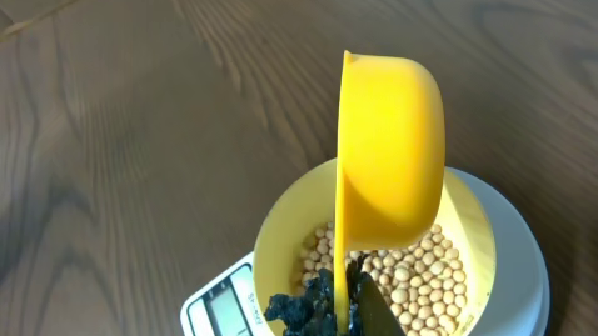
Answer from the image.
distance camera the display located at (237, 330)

I'd say 26.4 centimetres.

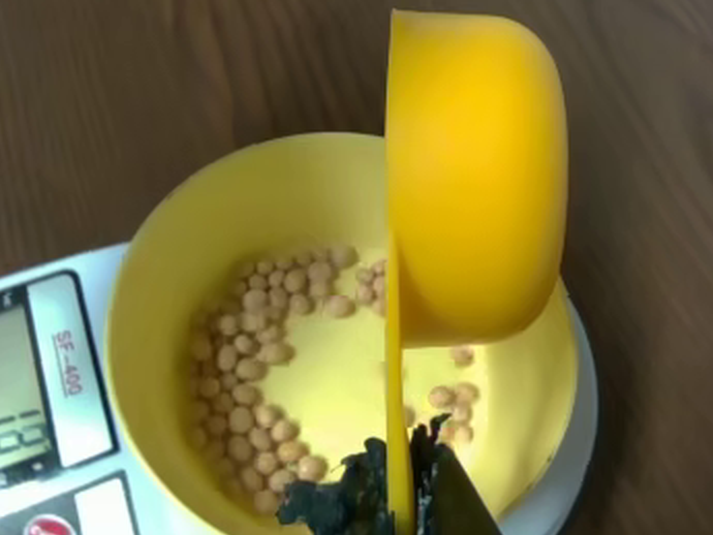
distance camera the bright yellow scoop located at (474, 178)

I'd say 10.7 centimetres.

